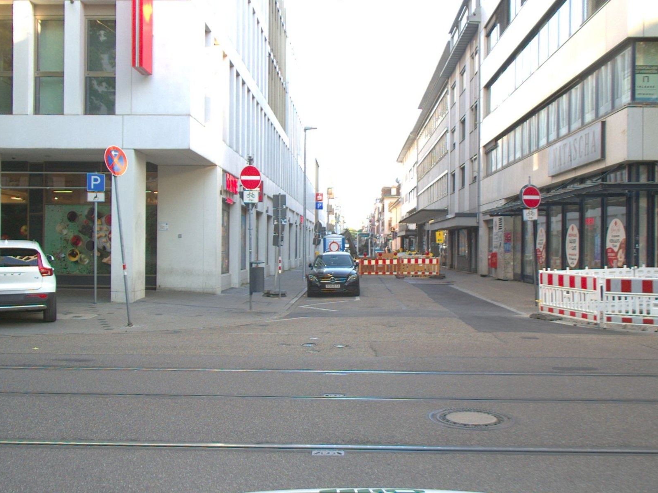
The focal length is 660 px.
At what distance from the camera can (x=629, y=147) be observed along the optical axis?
17.1 metres

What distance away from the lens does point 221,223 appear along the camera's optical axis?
21202 mm

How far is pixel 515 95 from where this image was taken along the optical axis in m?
28.9

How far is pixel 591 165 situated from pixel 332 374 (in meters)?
14.8

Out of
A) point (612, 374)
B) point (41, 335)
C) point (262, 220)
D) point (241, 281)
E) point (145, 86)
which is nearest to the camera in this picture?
point (612, 374)

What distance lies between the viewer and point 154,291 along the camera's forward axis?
67.6 feet

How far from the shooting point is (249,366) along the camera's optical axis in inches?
346

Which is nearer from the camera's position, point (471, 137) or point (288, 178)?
point (471, 137)

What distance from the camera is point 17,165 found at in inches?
829

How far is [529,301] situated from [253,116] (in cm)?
1430

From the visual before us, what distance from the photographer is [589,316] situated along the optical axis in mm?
14101

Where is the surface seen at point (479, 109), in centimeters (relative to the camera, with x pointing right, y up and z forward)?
(842, 727, 3691)

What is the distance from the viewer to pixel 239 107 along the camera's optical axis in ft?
80.8

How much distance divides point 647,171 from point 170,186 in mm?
13773

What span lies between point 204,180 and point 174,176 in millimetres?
923

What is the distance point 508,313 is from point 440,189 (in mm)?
39075

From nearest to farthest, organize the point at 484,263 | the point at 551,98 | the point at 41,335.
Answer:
the point at 41,335 < the point at 551,98 < the point at 484,263

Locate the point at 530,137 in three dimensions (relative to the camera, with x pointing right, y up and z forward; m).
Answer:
(8.28, 4.29, 27.22)

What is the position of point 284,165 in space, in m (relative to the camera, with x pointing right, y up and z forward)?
(-2.76, 4.79, 41.13)

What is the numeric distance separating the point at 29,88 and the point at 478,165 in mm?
25434

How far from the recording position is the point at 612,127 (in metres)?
18.1

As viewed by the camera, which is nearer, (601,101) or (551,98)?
(601,101)

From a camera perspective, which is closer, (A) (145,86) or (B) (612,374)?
(B) (612,374)
